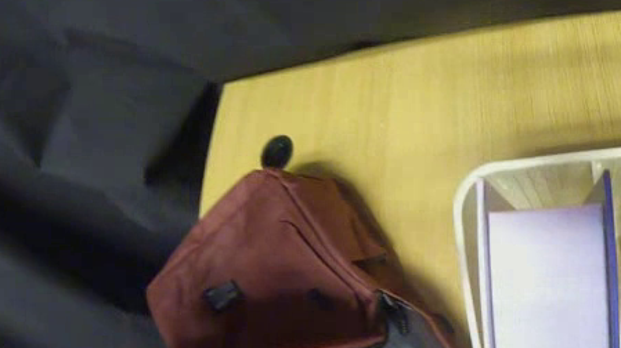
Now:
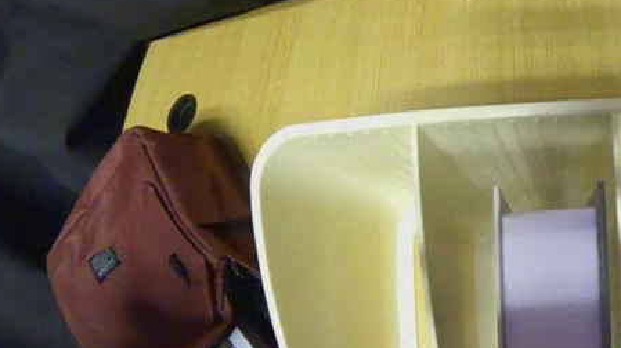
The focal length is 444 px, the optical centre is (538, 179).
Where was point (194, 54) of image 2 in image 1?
[279, 97]
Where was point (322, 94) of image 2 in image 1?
[428, 135]
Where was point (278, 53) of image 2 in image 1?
[375, 97]
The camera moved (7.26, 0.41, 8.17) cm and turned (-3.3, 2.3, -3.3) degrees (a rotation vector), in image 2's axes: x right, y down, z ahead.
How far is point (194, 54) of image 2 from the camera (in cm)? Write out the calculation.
Same point in image 1: (279, 97)
Lens distortion: too large to triangulate
Depth ≈ 42.3 cm
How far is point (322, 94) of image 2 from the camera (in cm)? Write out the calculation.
Same point in image 1: (428, 135)
Lens distortion: too large to triangulate
Depth ≈ 38.8 cm
